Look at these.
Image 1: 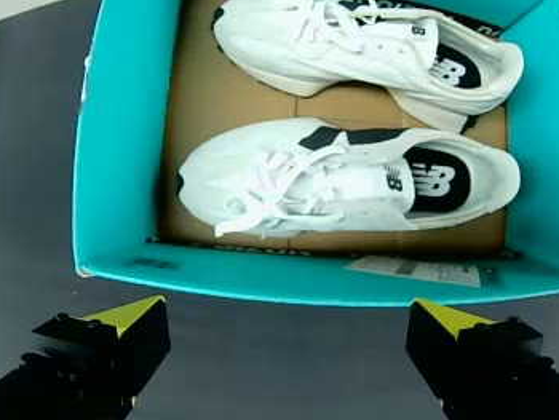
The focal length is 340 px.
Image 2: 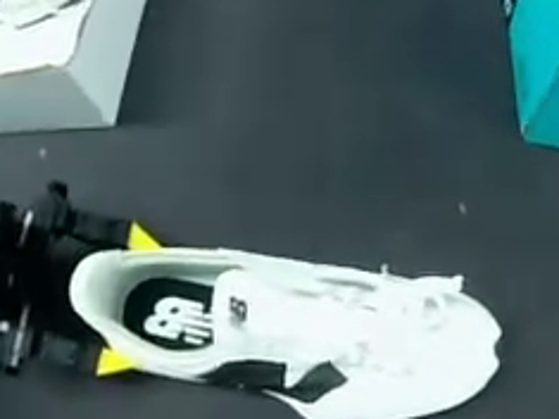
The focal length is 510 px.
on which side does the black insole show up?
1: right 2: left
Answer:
2
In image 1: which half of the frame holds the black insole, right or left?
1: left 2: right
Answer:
2
